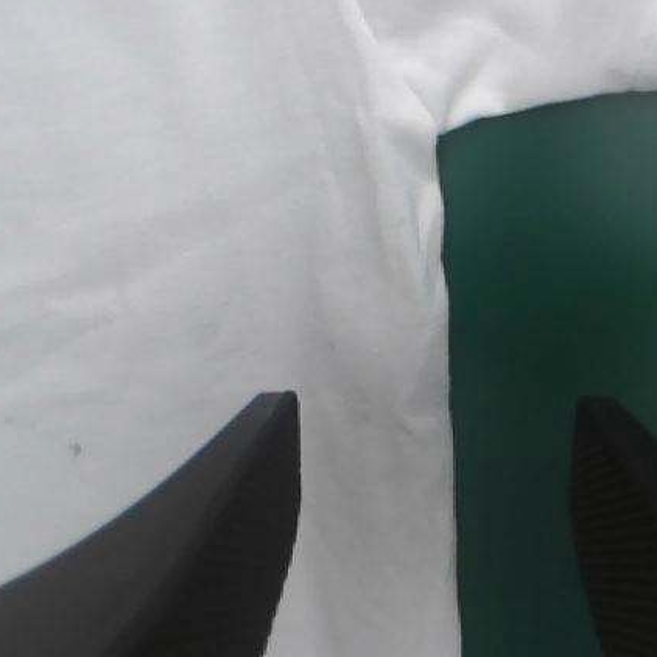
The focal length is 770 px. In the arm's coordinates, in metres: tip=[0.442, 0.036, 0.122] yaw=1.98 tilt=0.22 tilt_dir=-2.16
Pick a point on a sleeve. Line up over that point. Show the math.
Sleeve: pixel (502, 10)
Where the gripper would land: (456, 368)
Offset right in the picture: about 0.007 m
Offset up in the picture: about 0.072 m
Picture right, in the arm's axes = (cos(yaw), sin(yaw)) = (cos(1.98), sin(1.98)) = (-0.398, 0.917)
Picture up, in the arm's axes = (-sin(yaw), cos(yaw)) = (-0.917, -0.398)
Move = offset right * picture right + offset up * picture up = 0.007 * (-0.398, 0.917) + 0.072 * (-0.917, -0.398) = (-0.069, -0.022) m
New position = tip + move = (0.442, 0.036) + (-0.069, -0.022) = (0.373, 0.014) m
Length of the move = sqrt((-0.069)^2 + (-0.022)^2) = 0.072 m
Lined up before moving (within 0.02 m)? 0.072 >= 0.02, so no
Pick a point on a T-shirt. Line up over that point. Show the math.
T-shirt: pixel (190, 105)
Where the gripper would land: (456, 368)
Offset right in the picture: about -0.054 m
Offset up in the picture: about 0.053 m
Picture right, in the arm's axes = (cos(yaw), sin(yaw)) = (cos(1.98), sin(1.98)) = (-0.398, 0.917)
Picture up, in the arm's axes = (-sin(yaw), cos(yaw)) = (-0.917, -0.398)
Move = offset right * picture right + offset up * picture up = -0.054 * (-0.398, 0.917) + 0.053 * (-0.917, -0.398) = (-0.027, -0.071) m
New position = tip + move = (0.442, 0.036) + (-0.027, -0.071) = (0.415, -0.035) m
Length of the move = sqrt((-0.027)^2 + (-0.071)^2) = 0.076 m
Lined up before moving (within 0.02 m)? 0.076 >= 0.02, so no
